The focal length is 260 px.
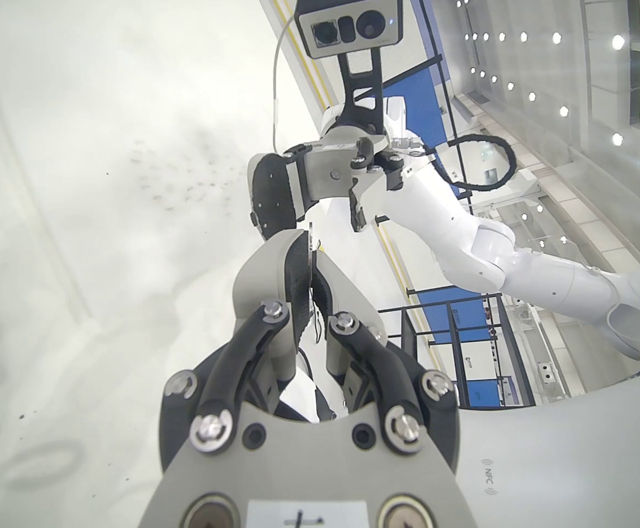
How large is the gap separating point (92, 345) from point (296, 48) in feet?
10.062

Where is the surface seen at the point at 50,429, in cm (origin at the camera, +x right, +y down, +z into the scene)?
(-15.1, 9.3, 13.1)

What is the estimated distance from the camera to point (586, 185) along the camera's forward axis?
543.7 centimetres

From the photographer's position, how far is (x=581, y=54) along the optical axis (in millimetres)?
4910

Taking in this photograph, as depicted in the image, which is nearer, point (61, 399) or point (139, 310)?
point (61, 399)

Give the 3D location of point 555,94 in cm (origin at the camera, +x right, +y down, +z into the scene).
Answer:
(545.3, -389.5, 553.8)

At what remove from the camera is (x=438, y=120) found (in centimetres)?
256.7

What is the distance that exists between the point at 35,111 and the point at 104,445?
8.47 inches

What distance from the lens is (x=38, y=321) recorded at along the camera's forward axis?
0.446 feet

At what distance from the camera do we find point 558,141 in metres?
5.855

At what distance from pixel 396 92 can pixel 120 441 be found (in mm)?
3093

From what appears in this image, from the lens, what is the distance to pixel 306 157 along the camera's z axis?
0.200m

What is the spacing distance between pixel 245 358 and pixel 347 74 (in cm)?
24.1

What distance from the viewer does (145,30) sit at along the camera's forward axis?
0.222m

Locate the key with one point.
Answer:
[309,240]

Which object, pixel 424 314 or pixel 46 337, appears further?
pixel 424 314

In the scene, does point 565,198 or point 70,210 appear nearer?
point 70,210

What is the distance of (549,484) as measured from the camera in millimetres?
280
